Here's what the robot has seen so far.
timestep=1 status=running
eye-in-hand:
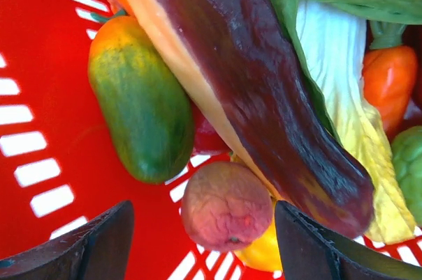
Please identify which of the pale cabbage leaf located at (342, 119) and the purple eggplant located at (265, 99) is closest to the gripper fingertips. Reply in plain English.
Go with the purple eggplant.

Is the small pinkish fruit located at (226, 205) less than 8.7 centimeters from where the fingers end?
Yes

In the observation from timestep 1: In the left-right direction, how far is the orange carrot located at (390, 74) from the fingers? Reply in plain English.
It comes to 13.9 centimeters to the right.

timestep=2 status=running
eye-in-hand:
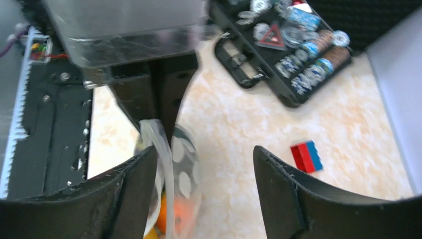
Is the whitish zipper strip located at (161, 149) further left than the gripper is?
Yes

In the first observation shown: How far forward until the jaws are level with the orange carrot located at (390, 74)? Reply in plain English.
Around 11.7 centimeters to go.

